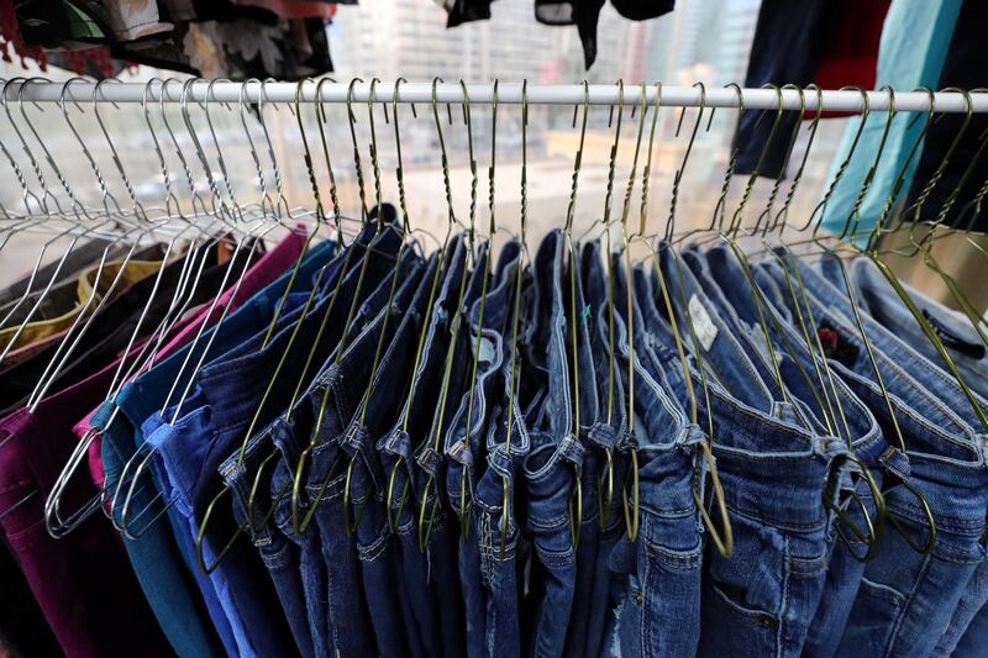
- What's the distance to pixel (734,549) from the camera position?
A. 65.8cm
B. 35.4cm
- B.
- At what distance from the camera does the blue denim jeans seen at (552,461) appear?
A. 34.2cm
B. 64.5cm
- A.
- Okay, pixel (103,24) versus the dark wash jeans seen at (753,490): which one's closer to the camera?
A. the dark wash jeans seen at (753,490)
B. pixel (103,24)
- A.
- How far off is pixel (115,324) from whoever took this picture?
A. 32.0cm
B. 46.5cm
C. 22.0cm
D. 67.6cm
- B.
- Please determine how far apart the dark wash jeans seen at (753,490) and the blue denim jeans seen at (552,461) are.
A. 4.3cm
B. 7.5cm
C. 12.8cm
- C.
